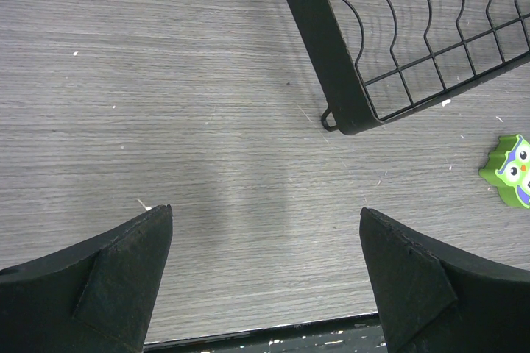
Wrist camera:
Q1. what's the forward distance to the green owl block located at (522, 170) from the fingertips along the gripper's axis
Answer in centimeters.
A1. about 11.5 centimeters

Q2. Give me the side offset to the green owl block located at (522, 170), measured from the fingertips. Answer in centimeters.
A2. right: 24.1 centimeters

